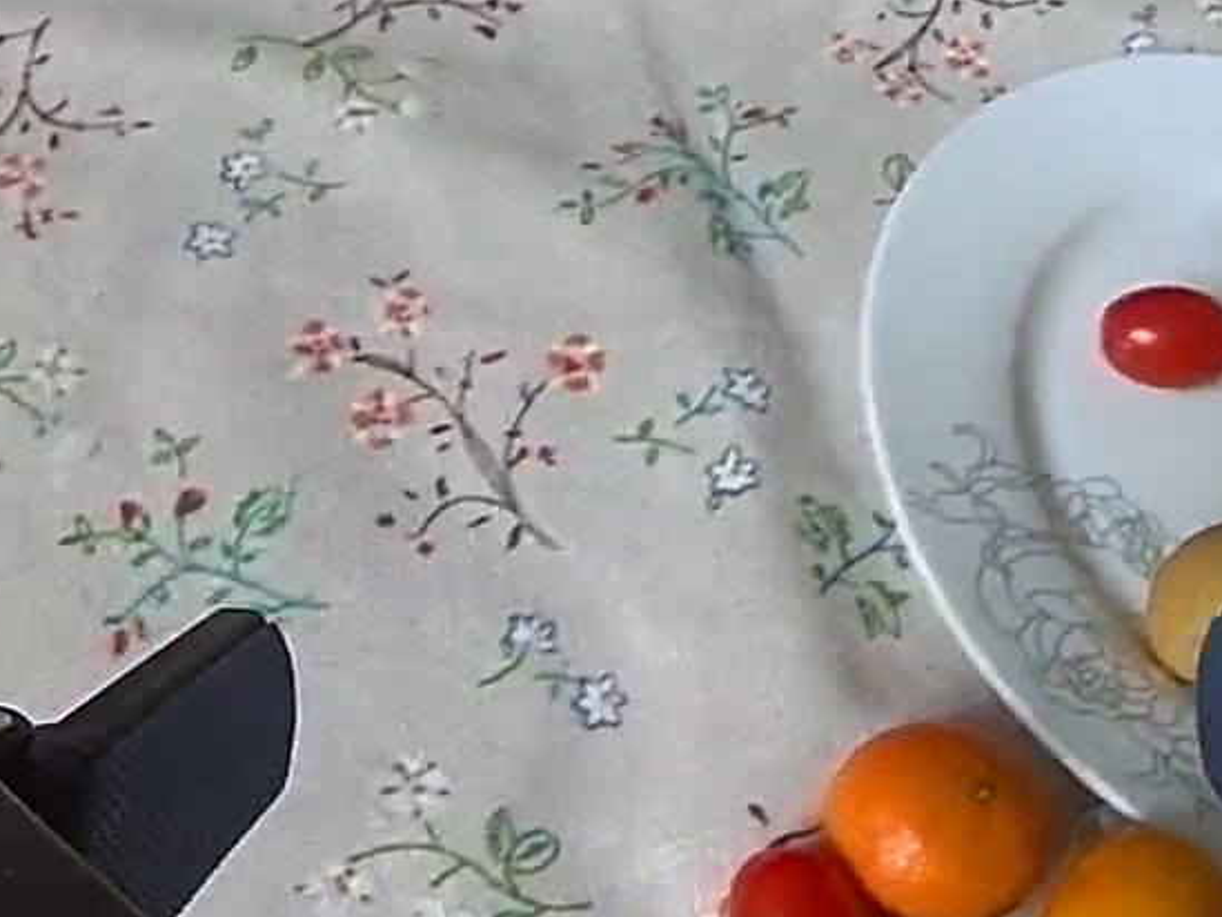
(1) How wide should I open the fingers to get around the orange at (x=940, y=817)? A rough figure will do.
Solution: I'd put it at 1 in.
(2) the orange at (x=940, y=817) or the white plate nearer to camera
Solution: The orange is the nearer one.
